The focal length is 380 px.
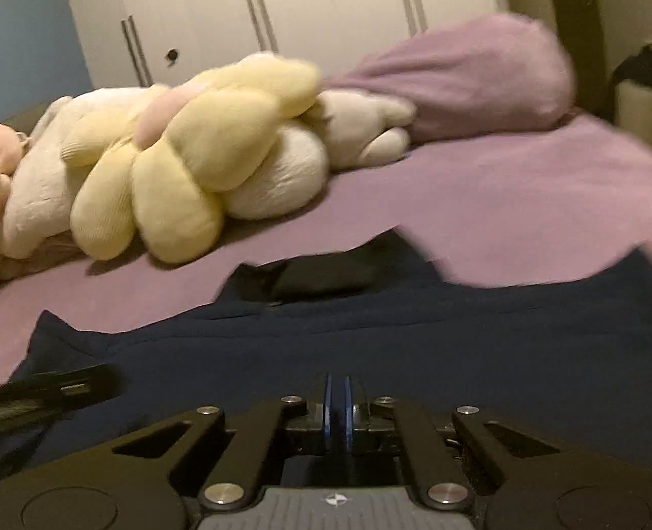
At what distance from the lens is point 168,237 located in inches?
20.01

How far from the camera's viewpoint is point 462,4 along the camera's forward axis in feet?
5.008

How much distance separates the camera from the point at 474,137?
0.635m

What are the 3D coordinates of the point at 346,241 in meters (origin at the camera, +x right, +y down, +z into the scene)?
(0.023, -0.027, 0.433)

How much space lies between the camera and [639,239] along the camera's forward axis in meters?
0.281

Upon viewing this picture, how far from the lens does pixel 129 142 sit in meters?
0.575

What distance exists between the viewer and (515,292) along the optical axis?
0.242 meters

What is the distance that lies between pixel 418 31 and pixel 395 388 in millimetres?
1994

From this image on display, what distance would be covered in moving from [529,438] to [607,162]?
0.556 metres

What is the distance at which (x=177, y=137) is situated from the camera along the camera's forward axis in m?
0.503

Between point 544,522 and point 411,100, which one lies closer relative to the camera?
point 544,522

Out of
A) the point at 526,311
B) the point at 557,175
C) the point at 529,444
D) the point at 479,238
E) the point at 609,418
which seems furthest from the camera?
the point at 557,175

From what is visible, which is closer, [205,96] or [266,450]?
[266,450]

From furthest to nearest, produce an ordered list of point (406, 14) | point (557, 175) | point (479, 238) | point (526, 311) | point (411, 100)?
point (406, 14)
point (411, 100)
point (557, 175)
point (479, 238)
point (526, 311)

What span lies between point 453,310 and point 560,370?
85 mm

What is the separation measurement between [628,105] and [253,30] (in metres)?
2.100

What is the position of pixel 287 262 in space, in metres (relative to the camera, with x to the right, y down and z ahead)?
(-0.034, -0.002, 0.340)

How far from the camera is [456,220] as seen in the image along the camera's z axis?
40.4 centimetres

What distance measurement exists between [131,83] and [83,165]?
1.852 meters

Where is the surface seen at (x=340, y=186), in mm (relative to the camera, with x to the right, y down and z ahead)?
(22, -123, 584)

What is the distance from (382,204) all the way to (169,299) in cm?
29.9

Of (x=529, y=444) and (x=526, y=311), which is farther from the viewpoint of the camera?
(x=526, y=311)

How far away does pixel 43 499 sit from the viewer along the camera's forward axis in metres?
0.041
